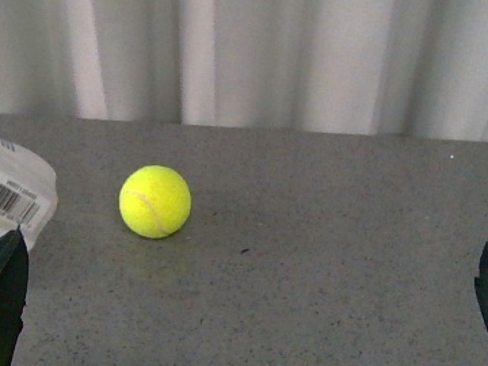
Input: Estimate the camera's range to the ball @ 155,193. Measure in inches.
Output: 19.5
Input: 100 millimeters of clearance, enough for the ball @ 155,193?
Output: yes
